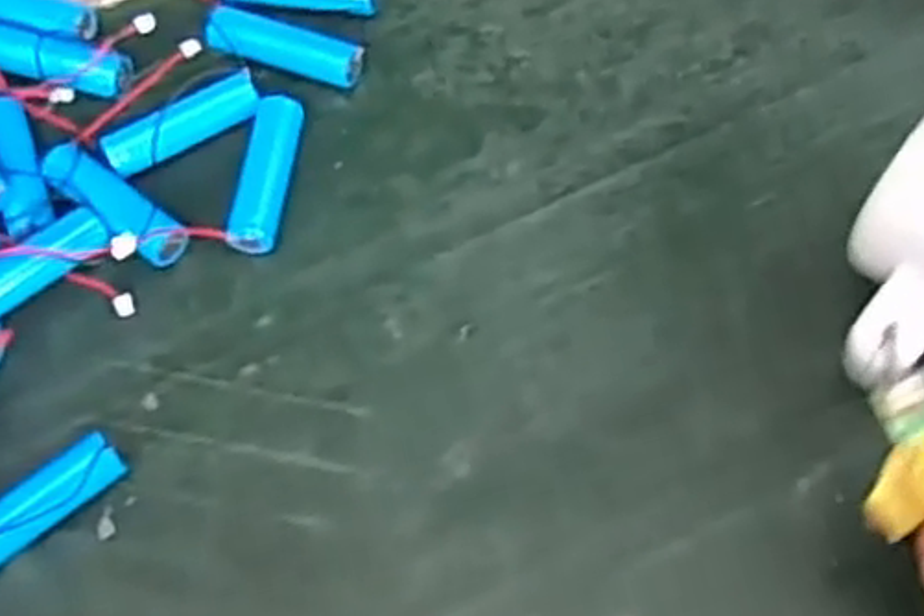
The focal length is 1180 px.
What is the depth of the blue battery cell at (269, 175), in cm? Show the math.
Edges: (284, 95), (246, 255)
Real size ≈ 5.1 cm
Size in the image = sqrt((284 - 246)^2 + (255 - 95)^2) = 164 px
Depth = focal length * real size / size in the image = 1180 * 5.1 / 164 = 36.7 cm
